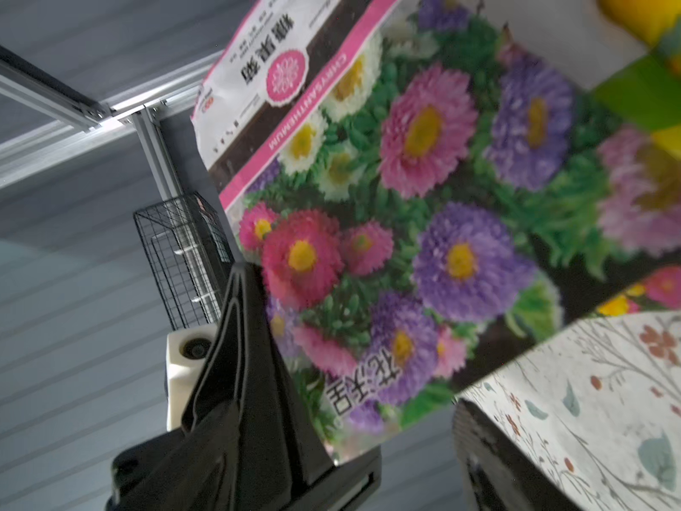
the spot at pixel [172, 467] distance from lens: 6.8 centimeters.
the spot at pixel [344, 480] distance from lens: 10.9 centimeters.
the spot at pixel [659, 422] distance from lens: 10.5 centimeters.
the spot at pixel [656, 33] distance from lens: 6.4 centimeters.
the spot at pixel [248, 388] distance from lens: 9.3 centimeters.
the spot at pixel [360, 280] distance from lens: 8.3 centimeters.
